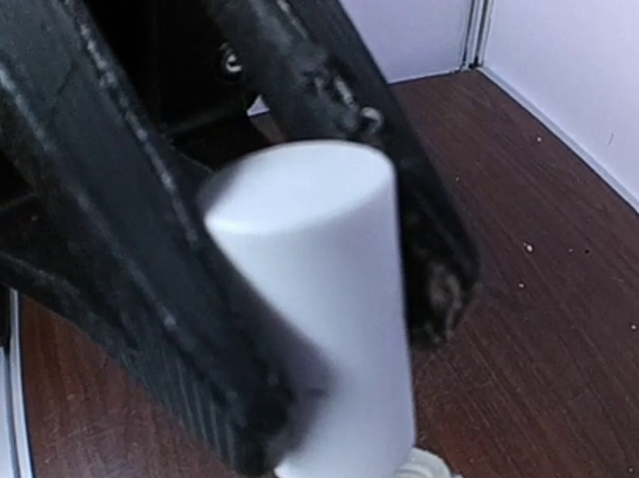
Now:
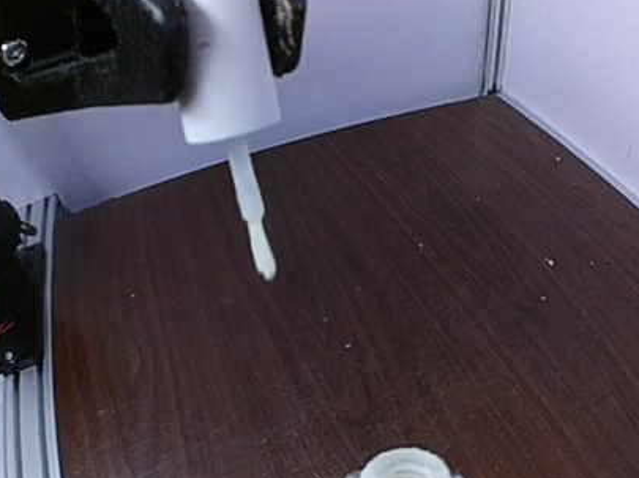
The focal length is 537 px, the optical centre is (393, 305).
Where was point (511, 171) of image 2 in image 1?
[491, 150]
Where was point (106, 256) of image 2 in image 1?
hidden
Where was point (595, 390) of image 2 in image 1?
[571, 382]
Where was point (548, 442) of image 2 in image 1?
[523, 435]
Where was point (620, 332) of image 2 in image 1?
[597, 322]
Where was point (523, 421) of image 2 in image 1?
[498, 413]
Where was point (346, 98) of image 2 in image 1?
hidden
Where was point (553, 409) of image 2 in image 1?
[528, 401]
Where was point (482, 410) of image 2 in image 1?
[457, 401]
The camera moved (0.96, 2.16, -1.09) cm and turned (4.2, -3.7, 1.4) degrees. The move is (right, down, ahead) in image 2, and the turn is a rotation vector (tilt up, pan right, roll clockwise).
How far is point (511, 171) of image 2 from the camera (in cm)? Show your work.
Match in image 1: (491, 150)
Lens distortion: too large to triangulate
Depth ≈ 67.5 cm
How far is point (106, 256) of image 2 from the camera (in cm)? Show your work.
Match in image 1: hidden, so can't triangulate
Depth ≈ 57.1 cm
